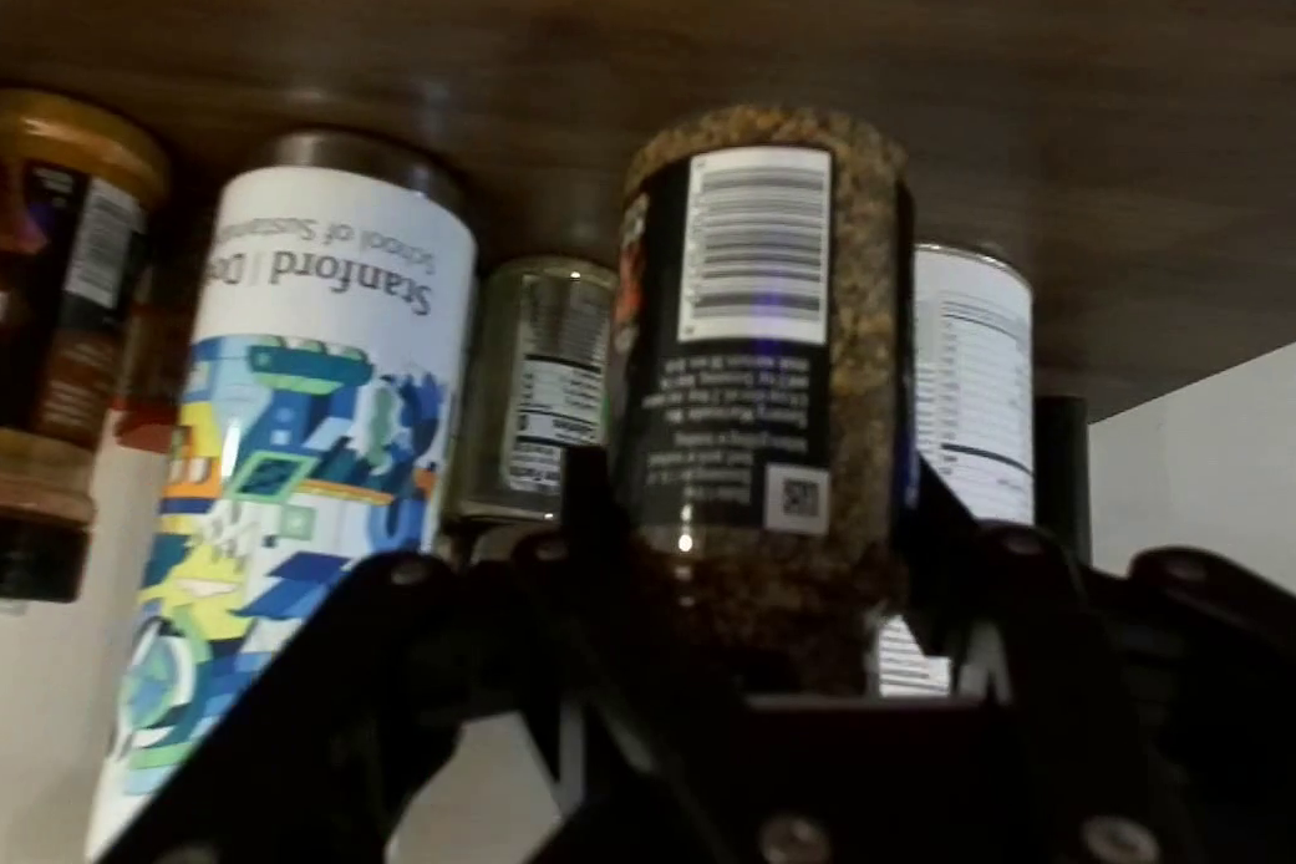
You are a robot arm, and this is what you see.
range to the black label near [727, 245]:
14.5 cm.
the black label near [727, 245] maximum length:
6.2 cm.
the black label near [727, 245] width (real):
3.5 cm.
